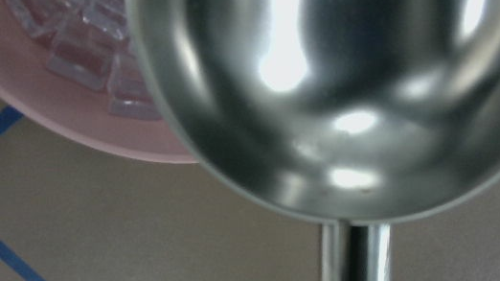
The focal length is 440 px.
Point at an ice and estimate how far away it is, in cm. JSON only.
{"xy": [73, 50], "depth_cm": 19.6}
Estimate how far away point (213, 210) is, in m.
0.294
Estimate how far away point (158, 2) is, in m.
0.117
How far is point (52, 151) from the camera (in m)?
0.271
